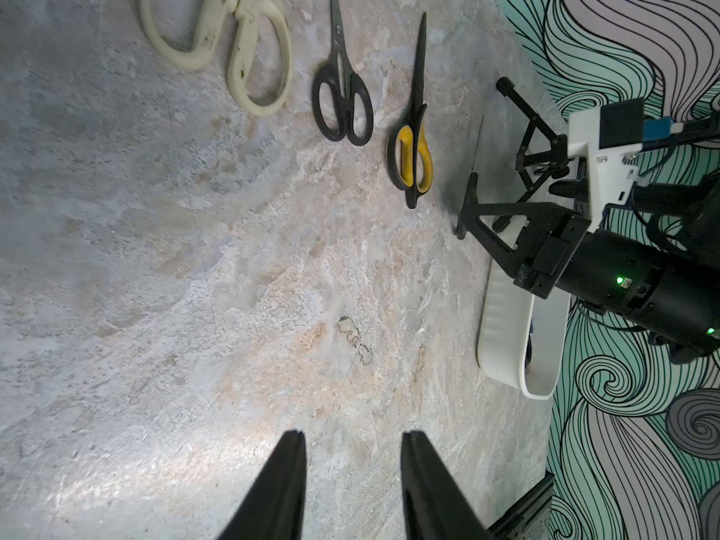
What is the full left/right, up/down, forward/back move of the jaws toward the yellow-black scissors located at <409, 133>?
A: right by 5.2 centimeters, down by 7.1 centimeters, forward by 24.6 centimeters
B: left by 5.2 centimeters, down by 7.1 centimeters, forward by 24.6 centimeters
C: left by 5.2 centimeters, up by 7.1 centimeters, forward by 24.6 centimeters
D: right by 5.2 centimeters, up by 7.1 centimeters, forward by 24.6 centimeters
D
Teleop question: on the wrist feed, do I drive up or down to aim at the cream scissors located at <193, 59>?
A: up
B: down
A
Give me the side offset to the cream scissors located at <193, 59>, measured from the fingertips.
A: right by 8.5 centimeters
B: left by 8.5 centimeters
B
Approach-axis distance from fingertips to the cream scissors located at <193, 59>, please.
A: 28.0 centimeters
B: 13.0 centimeters
B
